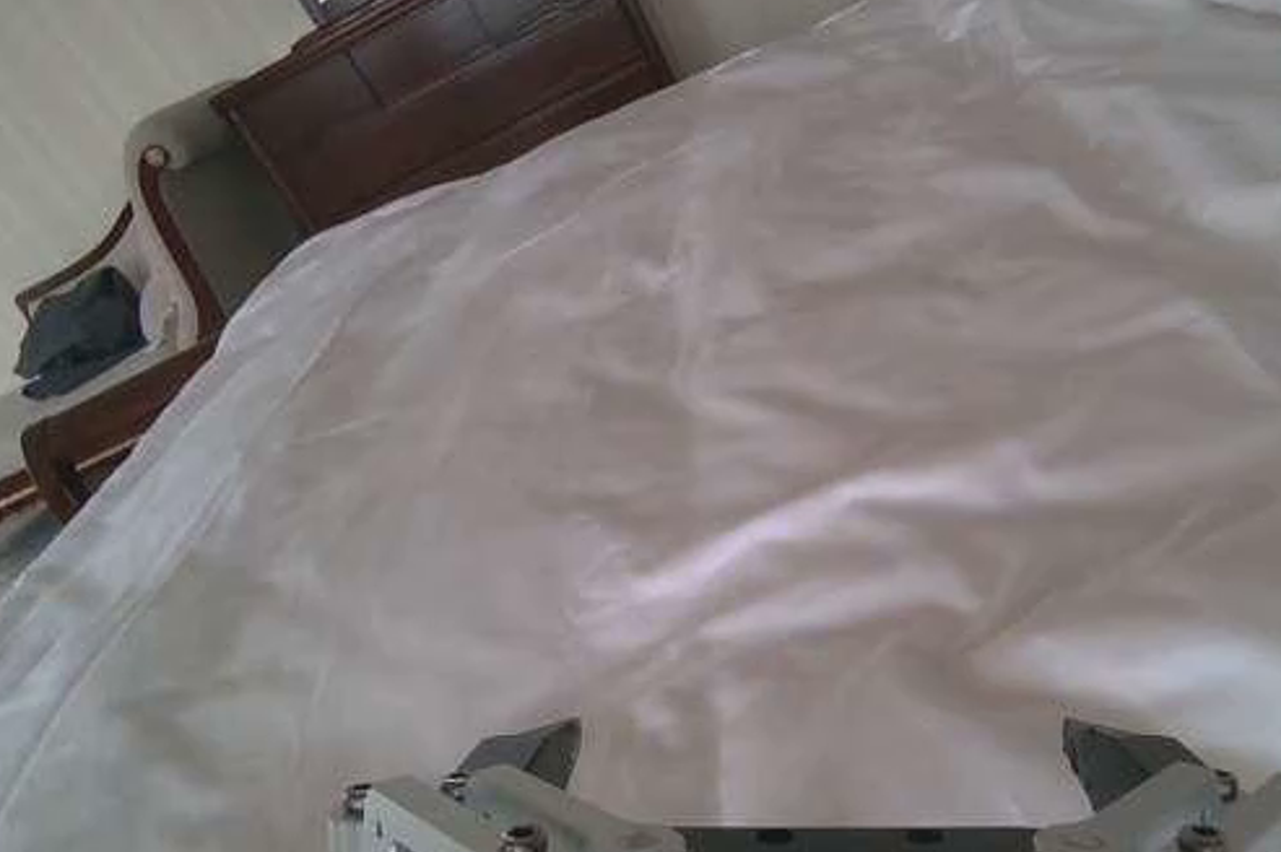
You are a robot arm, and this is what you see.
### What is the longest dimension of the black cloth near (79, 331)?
My estimate is 0.41 m.

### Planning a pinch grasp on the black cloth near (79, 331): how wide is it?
Best guess: 0.24 m.

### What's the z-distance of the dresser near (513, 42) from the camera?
Maybe 2.71 m.

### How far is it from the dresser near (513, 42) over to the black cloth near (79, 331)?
Roughly 1.51 m.

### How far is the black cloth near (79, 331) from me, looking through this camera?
Depth: 2.91 m.

